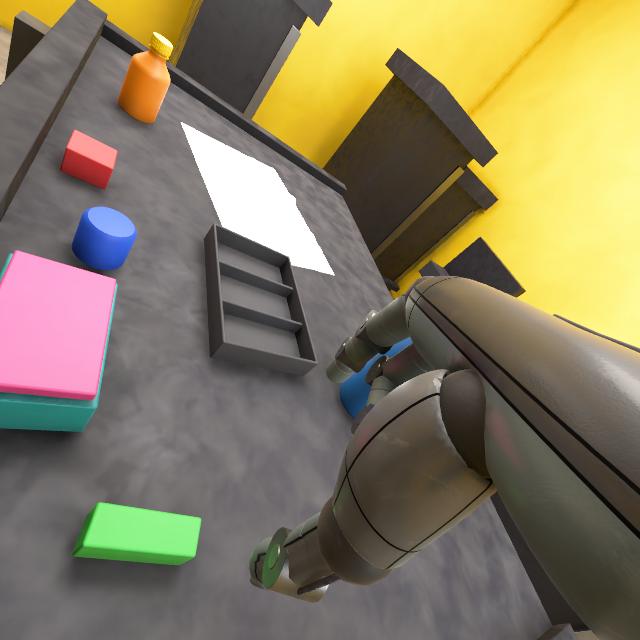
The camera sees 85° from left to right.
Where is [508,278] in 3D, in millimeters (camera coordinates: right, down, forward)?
(1017, -224, 1868)

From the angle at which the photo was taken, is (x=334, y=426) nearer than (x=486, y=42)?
Yes

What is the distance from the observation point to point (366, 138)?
80.75 inches

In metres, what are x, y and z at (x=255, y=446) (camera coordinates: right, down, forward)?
(-0.068, 0.134, 0.366)

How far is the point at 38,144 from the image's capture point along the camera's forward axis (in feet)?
1.333

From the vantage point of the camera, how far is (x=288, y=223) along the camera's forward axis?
0.757 meters

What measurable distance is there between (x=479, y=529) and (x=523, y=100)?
9.311 feet

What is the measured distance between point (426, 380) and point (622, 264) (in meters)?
2.227

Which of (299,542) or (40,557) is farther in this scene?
(40,557)

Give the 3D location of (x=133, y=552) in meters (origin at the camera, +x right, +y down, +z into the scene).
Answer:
(-0.123, 0.154, 0.229)

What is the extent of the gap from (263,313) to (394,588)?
0.348 meters

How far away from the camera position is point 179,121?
2.371 feet

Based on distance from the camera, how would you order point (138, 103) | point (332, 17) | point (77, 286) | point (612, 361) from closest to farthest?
point (612, 361)
point (77, 286)
point (138, 103)
point (332, 17)

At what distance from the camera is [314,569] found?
0.116 meters

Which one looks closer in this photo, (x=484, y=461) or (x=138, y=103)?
(x=484, y=461)

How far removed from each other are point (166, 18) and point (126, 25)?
0.215 metres

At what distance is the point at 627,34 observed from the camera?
6.495 feet

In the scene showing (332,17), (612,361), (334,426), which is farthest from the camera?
(332,17)

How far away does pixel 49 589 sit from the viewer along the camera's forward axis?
21.3 cm

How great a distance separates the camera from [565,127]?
2.111 meters

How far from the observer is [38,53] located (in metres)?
0.487

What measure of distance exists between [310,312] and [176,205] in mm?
270

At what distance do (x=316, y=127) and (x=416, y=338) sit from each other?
2.766 metres
